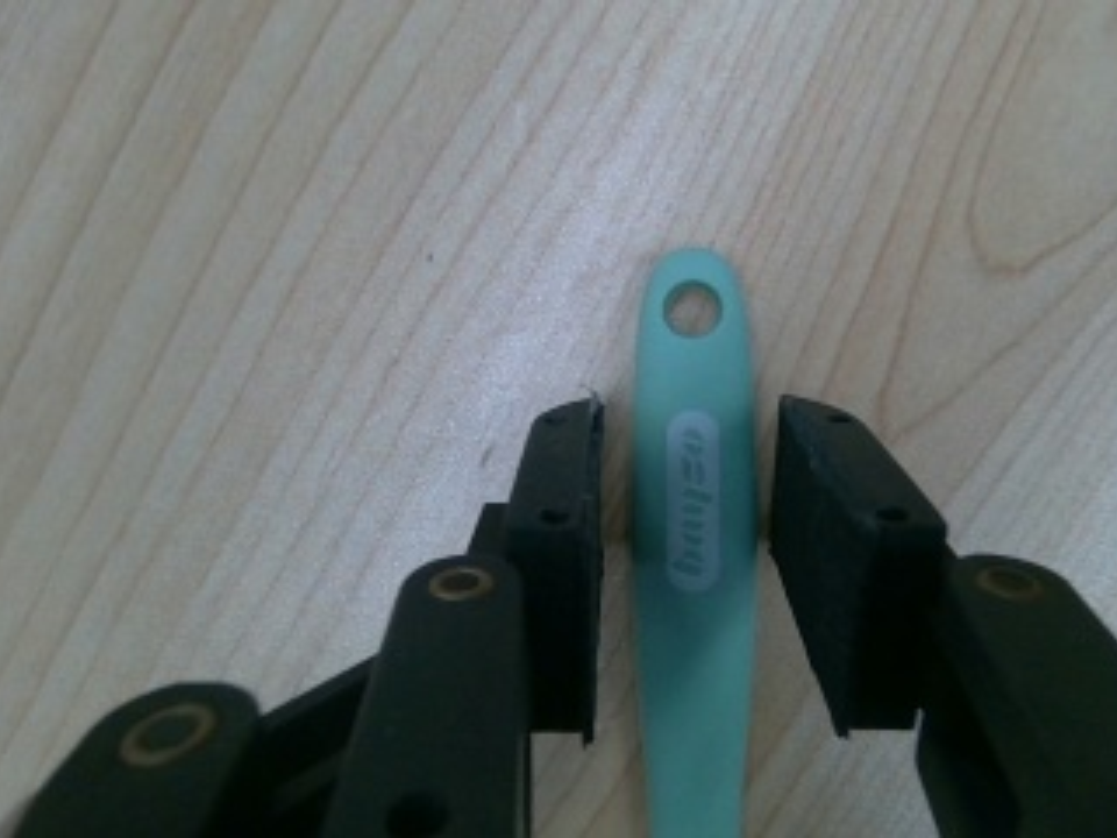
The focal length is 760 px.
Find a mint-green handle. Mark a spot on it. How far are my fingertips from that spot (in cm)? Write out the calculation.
Where the fingertips would meet: pixel (675, 469), depth ≈ 11.4 cm
Mint-green handle: pixel (696, 385), depth ≈ 9.0 cm
Ahead = object depth - fingertip depth = 9.0 - 11.4 = -2.4 cm
Right of the fingertips ≈ 0.0 cm
Down from the fingertips ≈ -1.1 cm
Distance = √(ahead² + right² + down²) = √((-2.4)² + 0.0² + (-1.1)²) = 2.6 cm
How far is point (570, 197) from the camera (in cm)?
11.1
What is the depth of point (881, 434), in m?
0.11
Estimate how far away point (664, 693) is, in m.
0.09
